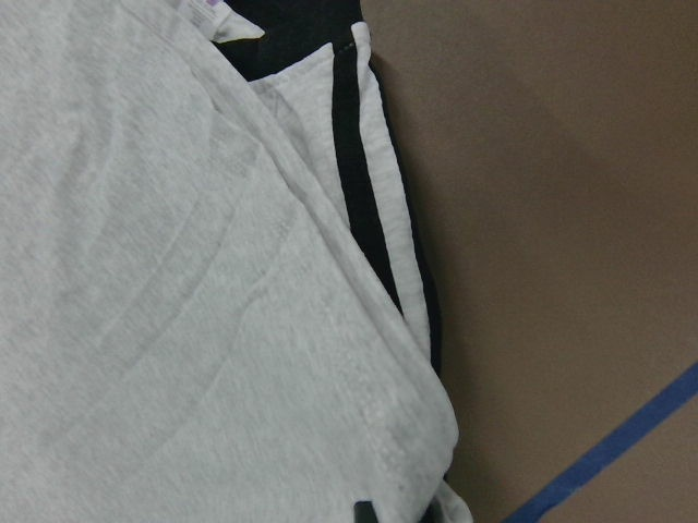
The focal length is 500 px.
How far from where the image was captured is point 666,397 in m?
0.22

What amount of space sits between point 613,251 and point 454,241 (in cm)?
6.8

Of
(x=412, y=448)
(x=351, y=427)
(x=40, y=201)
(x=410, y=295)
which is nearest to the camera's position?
(x=412, y=448)

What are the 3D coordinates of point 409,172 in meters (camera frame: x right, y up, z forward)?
(0.028, 0.041, 0.237)

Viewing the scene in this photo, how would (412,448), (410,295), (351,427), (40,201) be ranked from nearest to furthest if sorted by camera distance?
(412,448) → (351,427) → (410,295) → (40,201)

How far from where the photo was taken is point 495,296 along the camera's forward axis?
0.23m

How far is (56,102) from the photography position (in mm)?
267

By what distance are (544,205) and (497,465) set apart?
0.394ft

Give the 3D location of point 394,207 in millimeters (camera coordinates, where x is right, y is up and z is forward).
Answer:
(21, 25, 236)

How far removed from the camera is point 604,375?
0.22 m

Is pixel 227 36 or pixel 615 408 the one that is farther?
pixel 227 36

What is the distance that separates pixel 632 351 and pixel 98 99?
0.28m

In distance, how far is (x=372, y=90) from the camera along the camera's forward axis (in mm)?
239

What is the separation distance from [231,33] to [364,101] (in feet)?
0.25

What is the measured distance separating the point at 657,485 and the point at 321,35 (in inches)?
10.00

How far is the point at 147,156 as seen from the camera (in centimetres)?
25.5

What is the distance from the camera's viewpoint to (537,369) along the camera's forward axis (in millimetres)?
226

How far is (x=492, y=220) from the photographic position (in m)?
0.23

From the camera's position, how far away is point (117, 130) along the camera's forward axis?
258 mm

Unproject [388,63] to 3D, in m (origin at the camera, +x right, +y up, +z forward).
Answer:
(0.018, 0.093, 0.238)

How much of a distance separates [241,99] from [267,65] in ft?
0.07

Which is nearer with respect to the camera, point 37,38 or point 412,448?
point 412,448
